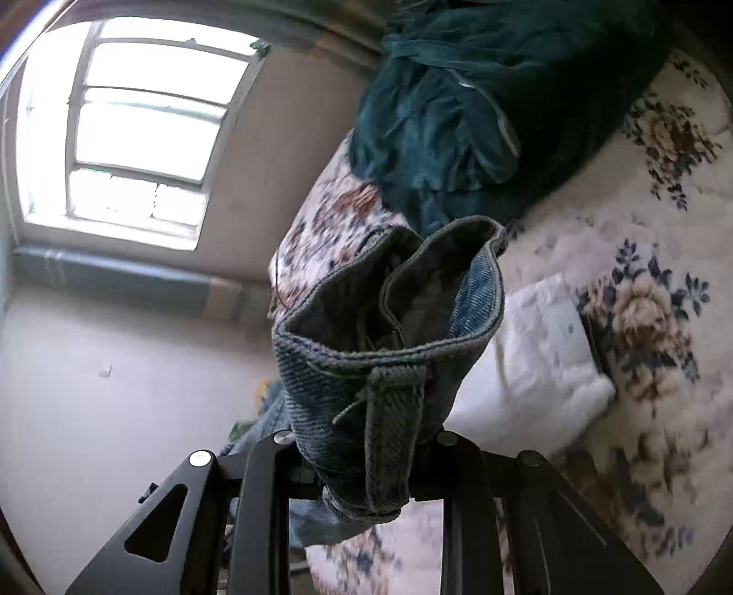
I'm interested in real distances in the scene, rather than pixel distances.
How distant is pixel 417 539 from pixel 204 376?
1937mm

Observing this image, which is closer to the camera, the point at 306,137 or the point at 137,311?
the point at 306,137

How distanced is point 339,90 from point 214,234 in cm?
112.9

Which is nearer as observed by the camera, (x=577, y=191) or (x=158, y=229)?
(x=577, y=191)

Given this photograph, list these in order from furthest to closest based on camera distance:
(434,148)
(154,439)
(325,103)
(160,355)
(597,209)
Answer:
(160,355) → (154,439) → (325,103) → (434,148) → (597,209)

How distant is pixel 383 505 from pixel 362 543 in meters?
0.660

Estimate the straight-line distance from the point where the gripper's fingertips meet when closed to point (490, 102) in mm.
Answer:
346

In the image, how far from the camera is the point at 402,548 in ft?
1.333

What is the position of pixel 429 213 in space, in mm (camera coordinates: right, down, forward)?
(120, -177, 487)

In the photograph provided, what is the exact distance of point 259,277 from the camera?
1968 mm

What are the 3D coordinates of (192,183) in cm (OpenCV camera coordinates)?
(-103.3, -76.3, 135.2)

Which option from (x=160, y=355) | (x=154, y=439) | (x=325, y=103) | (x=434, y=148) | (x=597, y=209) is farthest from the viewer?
(x=160, y=355)

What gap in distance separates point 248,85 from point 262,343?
190.8cm

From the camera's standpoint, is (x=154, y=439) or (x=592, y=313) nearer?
(x=592, y=313)

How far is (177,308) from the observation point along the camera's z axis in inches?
71.86

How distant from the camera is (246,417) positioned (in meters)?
1.859

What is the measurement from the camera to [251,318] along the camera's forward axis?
209.6 cm

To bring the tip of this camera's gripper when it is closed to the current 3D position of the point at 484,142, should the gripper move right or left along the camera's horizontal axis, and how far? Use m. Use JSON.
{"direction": "right", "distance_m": 0.153}

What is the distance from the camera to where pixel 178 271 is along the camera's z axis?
5.555 ft

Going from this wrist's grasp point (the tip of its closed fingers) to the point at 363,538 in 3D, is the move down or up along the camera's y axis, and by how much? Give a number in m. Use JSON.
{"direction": "down", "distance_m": 0.498}

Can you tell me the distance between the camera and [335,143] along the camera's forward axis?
120.2cm

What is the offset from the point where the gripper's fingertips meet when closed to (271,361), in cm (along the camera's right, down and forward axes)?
(-76.0, 38.2, 209.2)

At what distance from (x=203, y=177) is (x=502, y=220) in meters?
1.655

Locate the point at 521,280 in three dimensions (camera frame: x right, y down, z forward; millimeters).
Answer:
(225, -43, 362)

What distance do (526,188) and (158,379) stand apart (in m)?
2.232

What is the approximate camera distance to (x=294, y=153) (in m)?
1.220

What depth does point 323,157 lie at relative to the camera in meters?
1.265
